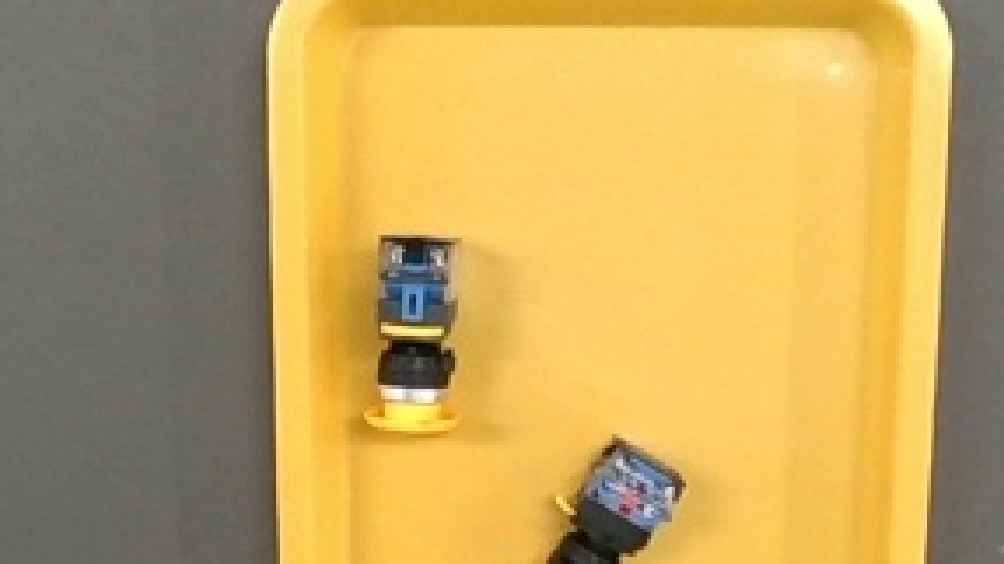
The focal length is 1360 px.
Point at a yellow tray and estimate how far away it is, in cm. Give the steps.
Pixel: (676, 155)
Edge pixels: (277, 362), (931, 371)
Span in the image = √((931 - 277)² + (371 - 362)²) = 654 px
Physical span ≈ 26.3 cm
Distance = focal length × physical span / span in the image = 1360 × 26.3 / 654 = 54.7 cm
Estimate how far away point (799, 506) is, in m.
0.576
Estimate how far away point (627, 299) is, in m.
0.566
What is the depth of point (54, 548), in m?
0.598
